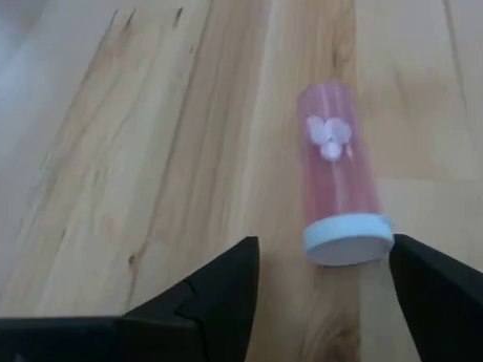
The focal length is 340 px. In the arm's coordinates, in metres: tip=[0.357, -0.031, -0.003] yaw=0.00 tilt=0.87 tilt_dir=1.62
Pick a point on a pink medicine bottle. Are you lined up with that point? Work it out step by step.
Pink medicine bottle: pixel (338, 173)
Where the gripper would land if lowered straight down: (324, 251)
Gap right in the picture ≈ 0.006 m
Gap up in the picture ≈ 0.029 m
Picture right, in the arm's axes = (cos(yaw), sin(yaw)) = (cos(0.00), sin(0.00)) = (1.000, 0.000)
Picture up, in the arm's axes = (-sin(yaw), cos(yaw)) = (0.000, 1.000)
Move = gap right × picture right + gap up × picture up = 0.006 × (1.000, 0.000) + 0.029 × (0.000, 1.000) = (0.006, 0.029) m
Target = tip + move = (0.357, -0.031) + (0.006, 0.029) = (0.363, -0.002) m
Distance to move = √(0.006² + 0.029²) = 0.030 m
Lined up (within 0.02 m)? 0.030 ≥ 0.02, so no
